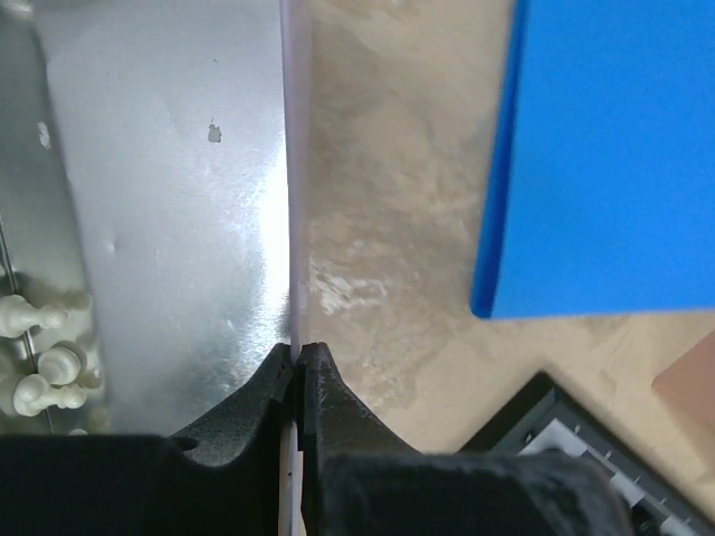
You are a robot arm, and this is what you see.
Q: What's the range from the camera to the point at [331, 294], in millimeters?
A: ~211 millimeters
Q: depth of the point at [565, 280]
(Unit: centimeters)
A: ~21.6 centimeters
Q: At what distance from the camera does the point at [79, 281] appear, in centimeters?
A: ~16.7 centimeters
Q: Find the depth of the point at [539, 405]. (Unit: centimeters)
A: ~24.4 centimeters
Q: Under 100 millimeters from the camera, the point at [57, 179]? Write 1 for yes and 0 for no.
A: 0
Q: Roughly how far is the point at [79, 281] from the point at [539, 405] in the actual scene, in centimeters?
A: ~21.5 centimeters
